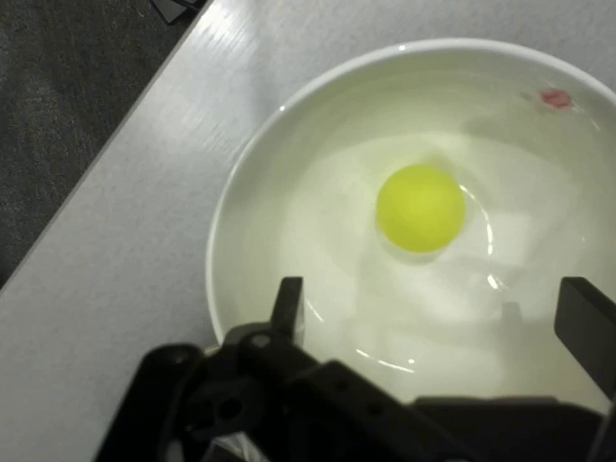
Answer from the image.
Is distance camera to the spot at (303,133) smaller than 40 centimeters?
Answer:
Yes.
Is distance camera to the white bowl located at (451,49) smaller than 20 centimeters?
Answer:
Yes.
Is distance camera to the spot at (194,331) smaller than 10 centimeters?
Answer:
No.
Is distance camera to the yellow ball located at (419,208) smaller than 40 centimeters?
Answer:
Yes.
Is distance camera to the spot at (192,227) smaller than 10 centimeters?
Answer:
No.
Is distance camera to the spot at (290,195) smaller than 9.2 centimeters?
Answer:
No.
